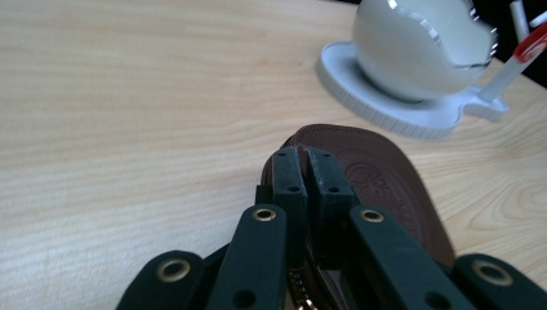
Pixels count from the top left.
Is the stand at pixel (387, 110) less than 20 centimetres away from where the picture was taken? Return a boolean. false
Is the point at (241, 30) less than 55 centimetres away from where the picture was taken? Return a boolean. true
Is the point at (13, 247) less than 17 centimetres away from where the picture was taken? Return a boolean. true
